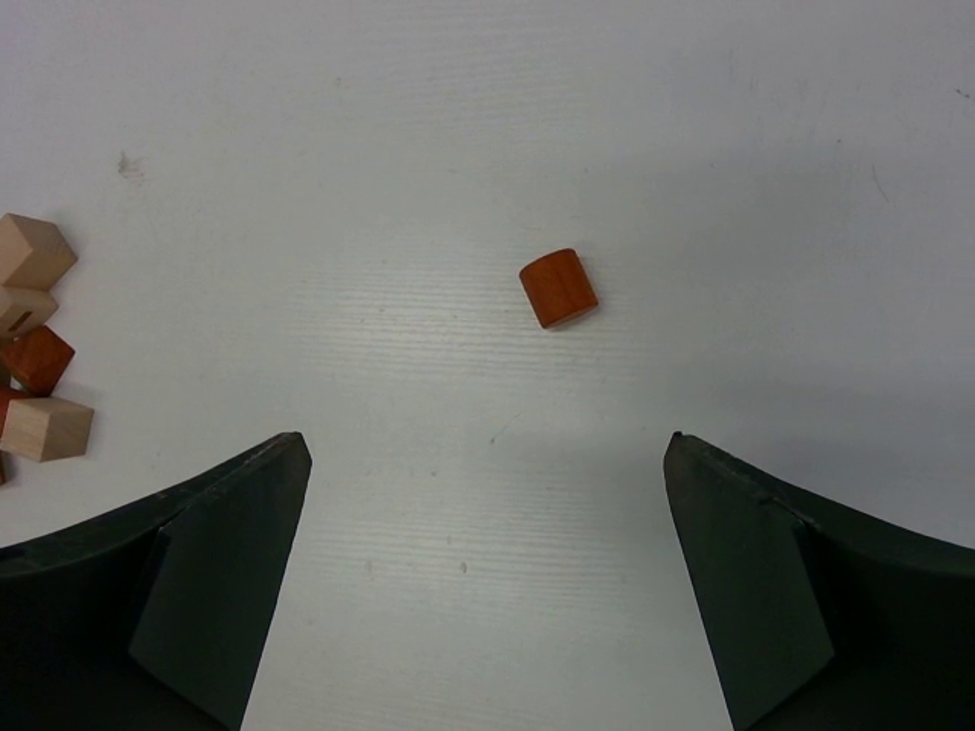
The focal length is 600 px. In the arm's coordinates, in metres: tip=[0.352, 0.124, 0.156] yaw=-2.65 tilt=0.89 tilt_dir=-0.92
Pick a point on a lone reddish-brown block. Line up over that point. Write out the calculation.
Lone reddish-brown block: at (558, 288)
Going straight down, the gripper lands at: (550, 410)
Gap right in the picture ~ 0.008 m
Gap up in the picture ~ 0.057 m
Picture right, in the arm's axes = (cos(yaw), sin(yaw)) = (cos(-2.65), sin(-2.65)) = (-0.882, -0.472)
Picture up, in the arm's axes = (-sin(yaw), cos(yaw)) = (0.472, -0.882)
Move = gap right * picture right + gap up * picture up = 0.008 * (-0.882, -0.472) + 0.057 * (0.472, -0.882) = (0.020, -0.054) m
Target = tip + move = (0.352, 0.124) + (0.020, -0.054) = (0.372, 0.070) m
Length of the move = sqrt(0.020**2 + (-0.054)**2) = 0.058 m
Lined up before the move (within 0.02 m)? 0.058 >= 0.02, so no
